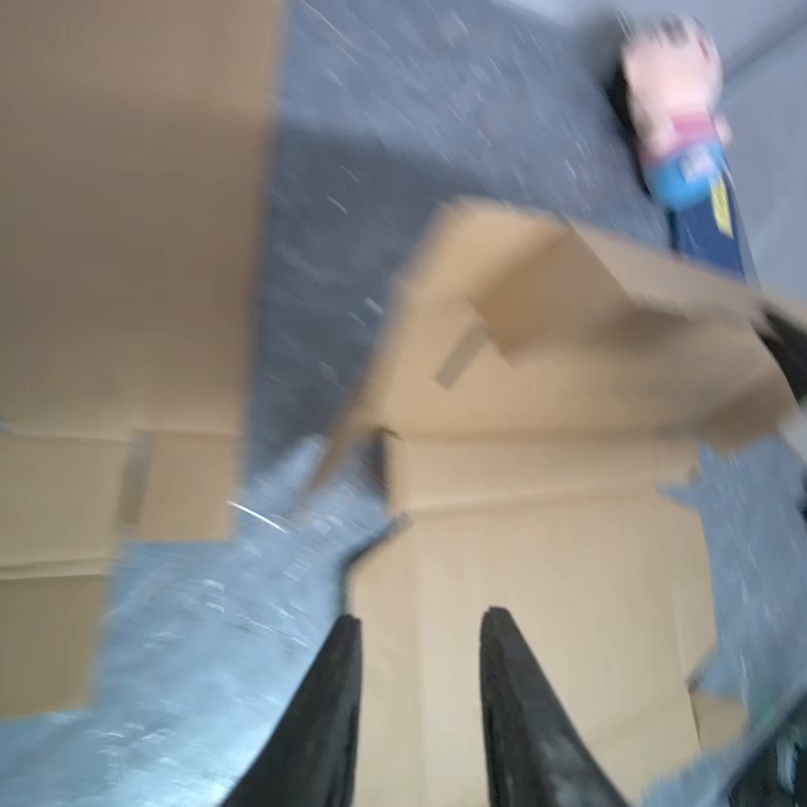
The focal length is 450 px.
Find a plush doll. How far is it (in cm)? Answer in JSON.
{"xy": [672, 65], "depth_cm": 44.7}
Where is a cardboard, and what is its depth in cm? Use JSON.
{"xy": [555, 455], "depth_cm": 36.5}
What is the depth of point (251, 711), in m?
0.225
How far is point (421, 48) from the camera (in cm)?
37.3
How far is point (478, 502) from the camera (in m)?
0.318
